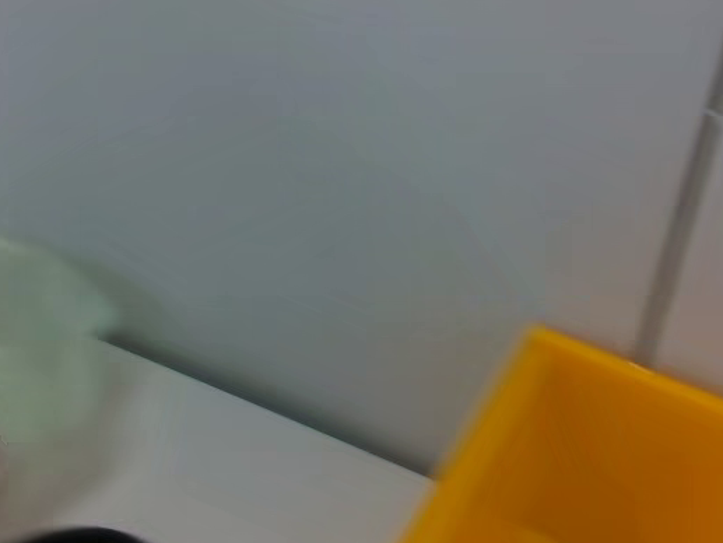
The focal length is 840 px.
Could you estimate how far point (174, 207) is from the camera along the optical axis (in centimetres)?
44.9

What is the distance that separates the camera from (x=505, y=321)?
377 mm

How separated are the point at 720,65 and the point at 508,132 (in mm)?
78

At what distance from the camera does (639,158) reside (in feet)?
0.996

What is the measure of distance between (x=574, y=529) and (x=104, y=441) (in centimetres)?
25.0

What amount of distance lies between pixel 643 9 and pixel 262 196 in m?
0.202

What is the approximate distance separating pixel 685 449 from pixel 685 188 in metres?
0.117

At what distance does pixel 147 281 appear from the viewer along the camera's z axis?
49.7cm

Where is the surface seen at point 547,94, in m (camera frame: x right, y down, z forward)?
(0.067, -0.064, 0.307)

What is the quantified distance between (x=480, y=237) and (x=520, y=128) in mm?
57

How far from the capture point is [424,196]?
36.2 cm

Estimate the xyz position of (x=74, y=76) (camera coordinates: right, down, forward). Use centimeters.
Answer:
(-14.3, -9.7, 42.9)

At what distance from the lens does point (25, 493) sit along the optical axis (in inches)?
16.69

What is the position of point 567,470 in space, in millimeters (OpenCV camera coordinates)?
(95, 92, 392)

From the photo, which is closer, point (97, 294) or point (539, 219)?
point (539, 219)

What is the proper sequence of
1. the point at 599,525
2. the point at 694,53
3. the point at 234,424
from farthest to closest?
the point at 234,424, the point at 599,525, the point at 694,53

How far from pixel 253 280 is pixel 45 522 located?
0.515 feet

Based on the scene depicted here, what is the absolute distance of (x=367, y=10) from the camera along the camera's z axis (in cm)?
32.6

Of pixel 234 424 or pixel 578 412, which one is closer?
pixel 578 412

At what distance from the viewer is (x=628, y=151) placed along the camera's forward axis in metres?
0.304

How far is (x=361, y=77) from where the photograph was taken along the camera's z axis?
13.56 inches

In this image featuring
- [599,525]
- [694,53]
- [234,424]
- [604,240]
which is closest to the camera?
[694,53]

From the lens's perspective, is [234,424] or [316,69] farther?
[234,424]
